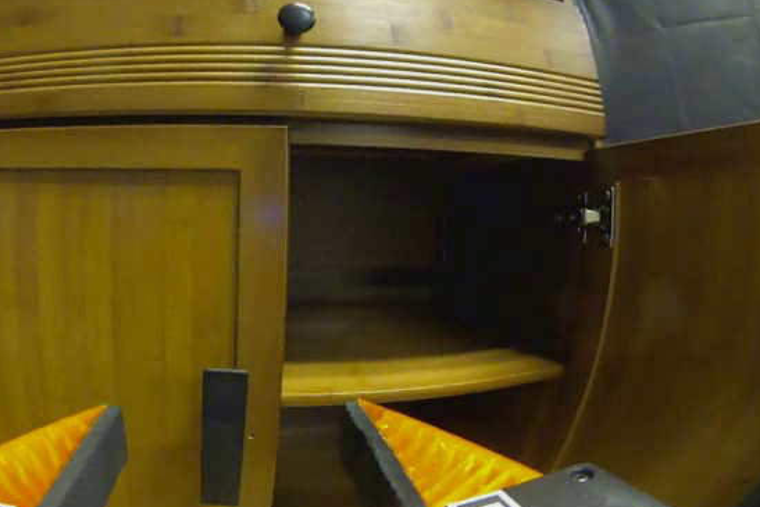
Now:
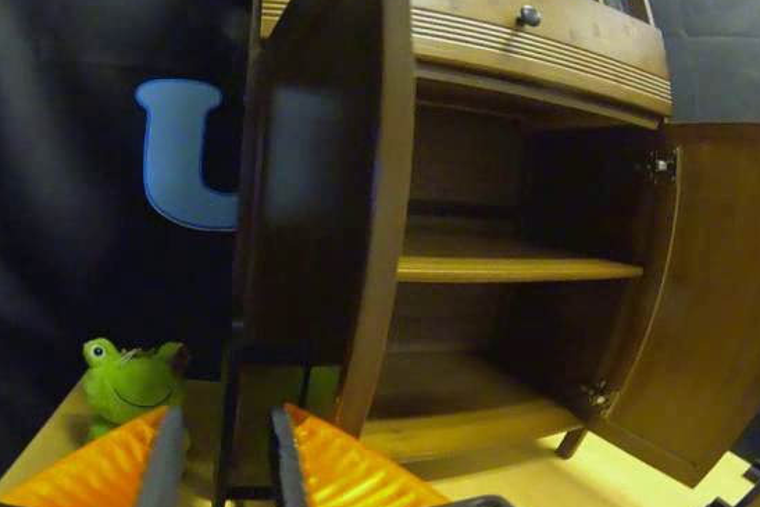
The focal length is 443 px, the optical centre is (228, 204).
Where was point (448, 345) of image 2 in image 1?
hidden
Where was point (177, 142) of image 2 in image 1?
hidden
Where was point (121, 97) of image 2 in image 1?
out of view
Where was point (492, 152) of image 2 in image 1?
[389, 200]
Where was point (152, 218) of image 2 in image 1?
hidden
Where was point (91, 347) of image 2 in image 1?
out of view
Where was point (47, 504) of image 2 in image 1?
on the gripper
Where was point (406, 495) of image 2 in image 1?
on the gripper
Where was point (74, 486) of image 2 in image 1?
on the gripper
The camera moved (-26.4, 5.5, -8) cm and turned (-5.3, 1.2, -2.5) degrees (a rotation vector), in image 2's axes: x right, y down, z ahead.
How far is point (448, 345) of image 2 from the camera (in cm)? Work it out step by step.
Match in image 1: hidden, so can't triangulate
Estimated depth ≈ 78.7 cm
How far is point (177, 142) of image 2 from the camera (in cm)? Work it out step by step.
Match in image 1: hidden, so can't triangulate
Estimated depth ≈ 81.5 cm
